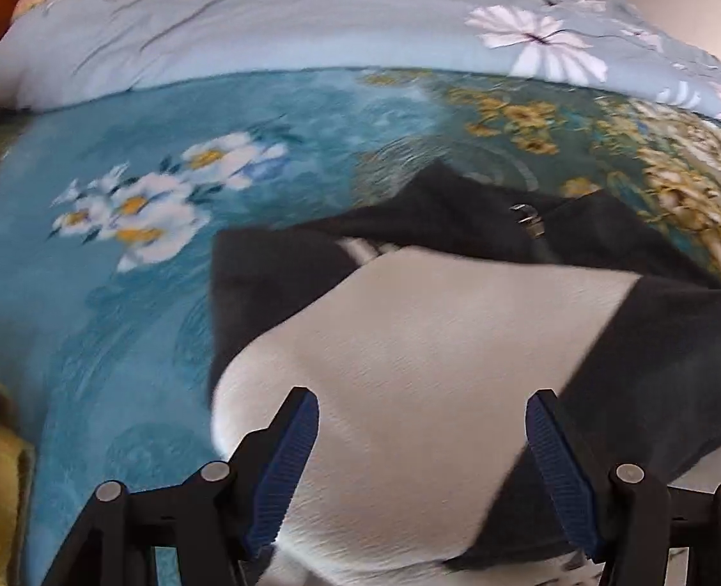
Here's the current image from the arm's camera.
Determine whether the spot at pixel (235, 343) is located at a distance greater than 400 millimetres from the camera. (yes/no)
No
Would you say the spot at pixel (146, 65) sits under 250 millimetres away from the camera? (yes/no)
No
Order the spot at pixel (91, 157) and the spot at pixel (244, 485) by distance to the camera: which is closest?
The spot at pixel (244, 485)
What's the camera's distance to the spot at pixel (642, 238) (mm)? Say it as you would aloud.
Two hundred thirty-five millimetres
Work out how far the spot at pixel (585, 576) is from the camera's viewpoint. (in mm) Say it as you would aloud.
One hundred twenty-three millimetres
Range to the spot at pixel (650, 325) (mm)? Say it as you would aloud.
One hundred fifty-six millimetres
